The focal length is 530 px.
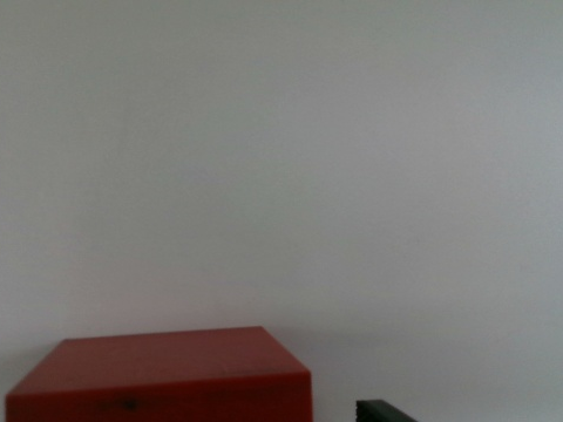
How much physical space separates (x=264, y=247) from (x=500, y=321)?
0.201ft

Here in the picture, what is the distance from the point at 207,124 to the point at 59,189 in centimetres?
4.1

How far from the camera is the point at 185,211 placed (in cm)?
13.2

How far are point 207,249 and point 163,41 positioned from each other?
0.052m

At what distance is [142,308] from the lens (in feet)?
0.442

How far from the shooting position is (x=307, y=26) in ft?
0.418

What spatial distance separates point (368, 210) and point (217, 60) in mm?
52

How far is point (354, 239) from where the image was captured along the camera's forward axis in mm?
133

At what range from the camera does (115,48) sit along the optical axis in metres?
0.127

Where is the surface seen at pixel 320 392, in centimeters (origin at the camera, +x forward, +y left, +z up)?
(13.8, -1.0, -4.7)

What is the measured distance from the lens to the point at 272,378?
11.0 cm

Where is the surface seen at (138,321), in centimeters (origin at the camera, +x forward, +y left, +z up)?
(13.5, 3.7, -2.9)

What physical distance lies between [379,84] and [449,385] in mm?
77

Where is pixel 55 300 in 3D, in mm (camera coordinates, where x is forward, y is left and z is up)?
(134, 58, -23)

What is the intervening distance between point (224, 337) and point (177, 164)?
0.044 meters

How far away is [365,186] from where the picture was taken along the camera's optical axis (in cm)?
13.2

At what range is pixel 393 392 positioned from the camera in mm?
138

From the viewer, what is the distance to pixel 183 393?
0.330ft
